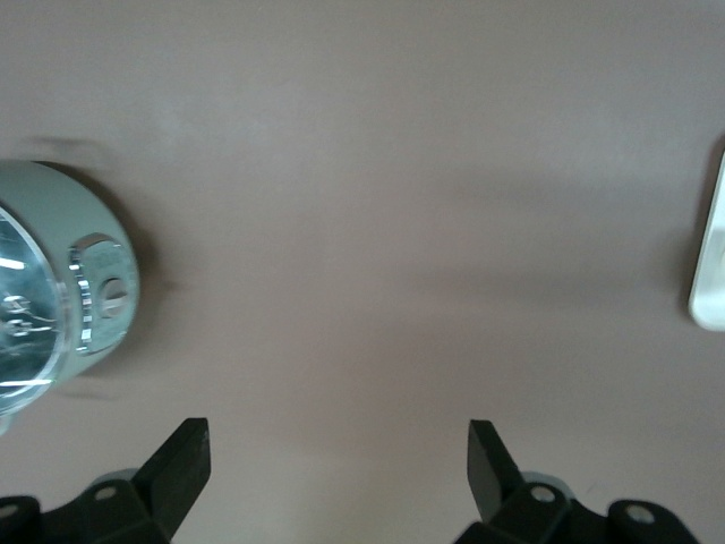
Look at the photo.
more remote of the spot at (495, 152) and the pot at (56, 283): the spot at (495, 152)
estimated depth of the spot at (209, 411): 0.568 m
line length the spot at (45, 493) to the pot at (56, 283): 0.419 m
